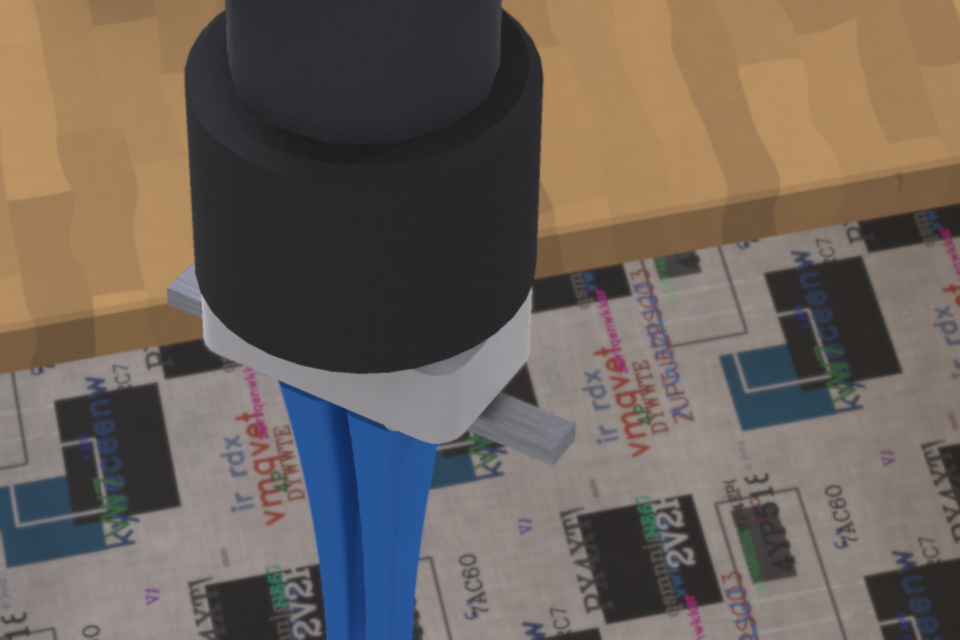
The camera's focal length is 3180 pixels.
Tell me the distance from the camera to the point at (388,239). Seen from the camera, the point at (388,239) lies at a depth of 64.2 centimetres.
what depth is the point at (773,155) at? The picture puts the point at (773,155) at a depth of 119.4 centimetres.
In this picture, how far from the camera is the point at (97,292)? The distance from the camera to the point at (97,292) is 115.9 centimetres.
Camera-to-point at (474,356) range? The range from the camera to the point at (474,356) is 67.9 centimetres.
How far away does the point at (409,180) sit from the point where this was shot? The point at (409,180) sits 63.4 centimetres from the camera.
